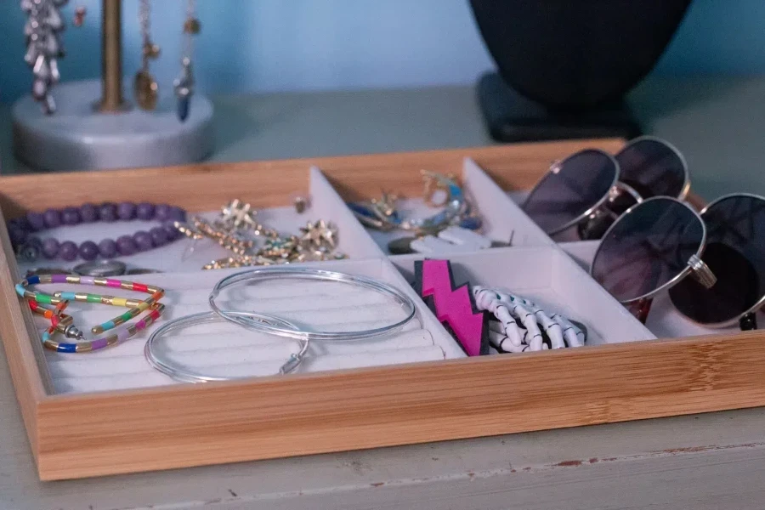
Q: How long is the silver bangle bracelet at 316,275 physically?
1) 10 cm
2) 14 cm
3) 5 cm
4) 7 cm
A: 4
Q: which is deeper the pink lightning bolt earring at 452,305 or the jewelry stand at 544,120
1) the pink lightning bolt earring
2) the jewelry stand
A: 2
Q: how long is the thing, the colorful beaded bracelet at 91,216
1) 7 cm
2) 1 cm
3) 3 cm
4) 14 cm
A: 1
